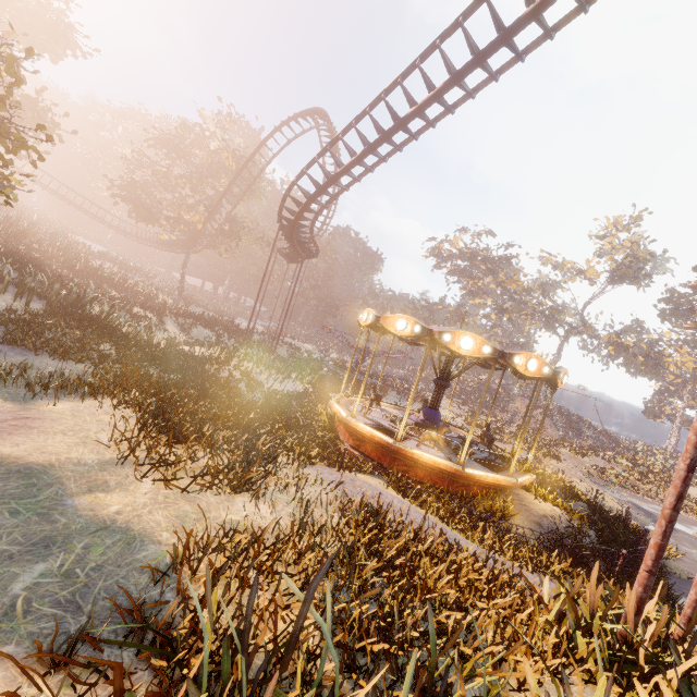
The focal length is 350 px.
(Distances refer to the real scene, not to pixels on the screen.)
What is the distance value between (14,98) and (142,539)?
2812 centimetres

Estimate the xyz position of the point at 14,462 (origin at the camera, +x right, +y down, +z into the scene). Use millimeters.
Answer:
(-4108, 1401, 4289)

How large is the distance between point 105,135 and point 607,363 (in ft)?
325

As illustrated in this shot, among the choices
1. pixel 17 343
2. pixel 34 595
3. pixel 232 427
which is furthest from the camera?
pixel 17 343

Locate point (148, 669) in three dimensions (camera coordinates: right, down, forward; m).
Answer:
(-1.45, 2.33, 2.53)

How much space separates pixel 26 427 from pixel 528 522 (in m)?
11.6

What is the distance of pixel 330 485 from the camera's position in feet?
24.1

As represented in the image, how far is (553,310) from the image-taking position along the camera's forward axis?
159ft

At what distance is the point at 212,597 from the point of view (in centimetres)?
265

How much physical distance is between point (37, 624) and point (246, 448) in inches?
160

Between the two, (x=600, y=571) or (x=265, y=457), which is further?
(x=600, y=571)

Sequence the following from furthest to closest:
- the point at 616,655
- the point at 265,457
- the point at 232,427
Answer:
1. the point at 232,427
2. the point at 265,457
3. the point at 616,655

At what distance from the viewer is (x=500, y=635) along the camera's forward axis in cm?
386

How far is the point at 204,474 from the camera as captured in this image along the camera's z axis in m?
5.17

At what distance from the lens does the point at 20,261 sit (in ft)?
60.0

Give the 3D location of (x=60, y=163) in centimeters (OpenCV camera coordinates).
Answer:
(-6478, -4151, 7838)

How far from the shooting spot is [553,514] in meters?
10.2

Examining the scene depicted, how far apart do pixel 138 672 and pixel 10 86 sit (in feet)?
27.2

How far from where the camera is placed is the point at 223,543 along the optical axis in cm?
400

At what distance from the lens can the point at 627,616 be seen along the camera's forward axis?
4.16 m

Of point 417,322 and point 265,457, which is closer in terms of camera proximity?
point 265,457

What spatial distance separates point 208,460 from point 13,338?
678 centimetres

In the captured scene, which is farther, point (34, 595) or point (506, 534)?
point (506, 534)
